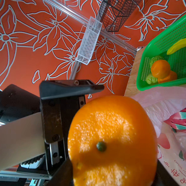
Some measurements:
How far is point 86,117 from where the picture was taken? Close to 3.0 in.
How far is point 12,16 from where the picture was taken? Close to 28.7 in.
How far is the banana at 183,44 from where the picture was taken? Close to 14.6 in.
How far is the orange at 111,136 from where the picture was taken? Close to 2.6 in.
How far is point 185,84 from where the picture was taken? Close to 10.8 in.
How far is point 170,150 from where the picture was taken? Close to 12.2 in.
